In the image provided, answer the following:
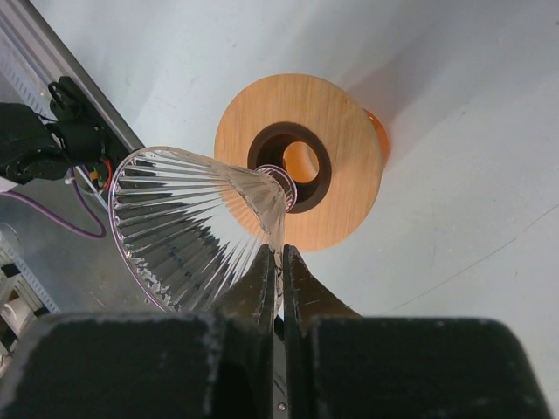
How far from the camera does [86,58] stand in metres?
0.476

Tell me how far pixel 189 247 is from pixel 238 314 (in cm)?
13.1

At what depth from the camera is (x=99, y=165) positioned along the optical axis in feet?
1.684

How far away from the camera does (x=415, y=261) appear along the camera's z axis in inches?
13.95

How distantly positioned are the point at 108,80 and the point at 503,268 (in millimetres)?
530

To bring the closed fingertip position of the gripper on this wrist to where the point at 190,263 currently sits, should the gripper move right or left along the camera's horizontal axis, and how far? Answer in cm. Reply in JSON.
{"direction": "left", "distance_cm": 5.3}

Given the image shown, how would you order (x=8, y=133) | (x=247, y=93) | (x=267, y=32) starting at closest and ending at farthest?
1. (x=247, y=93)
2. (x=267, y=32)
3. (x=8, y=133)

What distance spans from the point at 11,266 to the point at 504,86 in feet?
3.136

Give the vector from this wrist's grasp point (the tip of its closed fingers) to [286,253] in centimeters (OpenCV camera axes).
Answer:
(0.3, -0.1, -2.2)

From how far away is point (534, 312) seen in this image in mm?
318

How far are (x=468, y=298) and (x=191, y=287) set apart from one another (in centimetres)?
28.4

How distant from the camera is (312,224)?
234mm

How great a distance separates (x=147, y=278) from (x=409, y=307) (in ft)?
0.963

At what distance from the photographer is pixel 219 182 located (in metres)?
0.195

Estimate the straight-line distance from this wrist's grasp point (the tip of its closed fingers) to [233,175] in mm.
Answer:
40

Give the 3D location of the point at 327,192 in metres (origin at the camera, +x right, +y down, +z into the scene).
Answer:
(0.029, -0.012, 0.222)

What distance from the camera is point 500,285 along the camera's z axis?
32.4cm

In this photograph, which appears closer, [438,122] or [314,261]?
[438,122]

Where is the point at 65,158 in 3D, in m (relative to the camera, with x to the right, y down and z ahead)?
(-0.282, -0.069, 0.436)

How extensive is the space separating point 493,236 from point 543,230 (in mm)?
39

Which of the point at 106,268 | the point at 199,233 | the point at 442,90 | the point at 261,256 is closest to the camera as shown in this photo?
the point at 261,256

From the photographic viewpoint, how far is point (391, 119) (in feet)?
1.061

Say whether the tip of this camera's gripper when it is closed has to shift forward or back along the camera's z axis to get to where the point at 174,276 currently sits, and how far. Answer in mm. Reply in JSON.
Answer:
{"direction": "forward", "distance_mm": 41}

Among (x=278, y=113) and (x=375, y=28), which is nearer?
(x=278, y=113)

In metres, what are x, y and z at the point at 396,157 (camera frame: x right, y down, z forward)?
(0.110, -0.053, 0.332)

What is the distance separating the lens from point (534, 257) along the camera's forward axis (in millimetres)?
305
